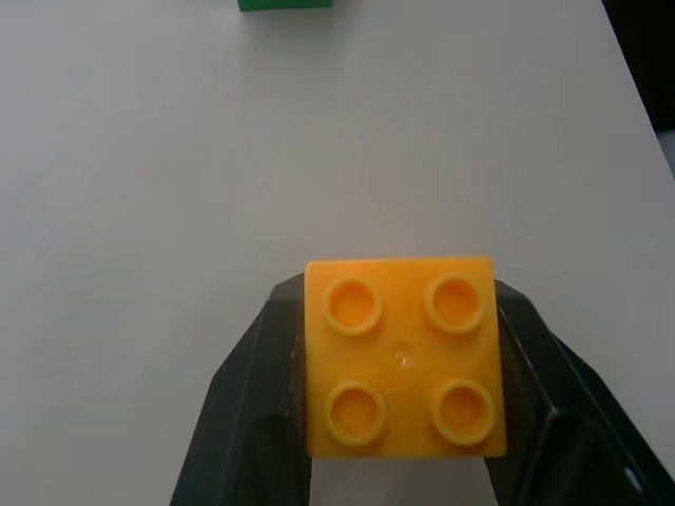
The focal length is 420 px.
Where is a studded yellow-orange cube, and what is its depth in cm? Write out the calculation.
Location: (404, 366)
Edge pixels: (403, 260), (406, 456)
Size in the image = sqrt((406 - 403)^2 + (456 - 260)^2) = 196 px
Actual size ≈ 3.3 cm
Depth = focal length * actual size / size in the image = 420 * 3.3 / 196 = 7.1 cm
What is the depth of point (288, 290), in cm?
8.3
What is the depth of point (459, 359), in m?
0.069
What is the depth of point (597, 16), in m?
0.153
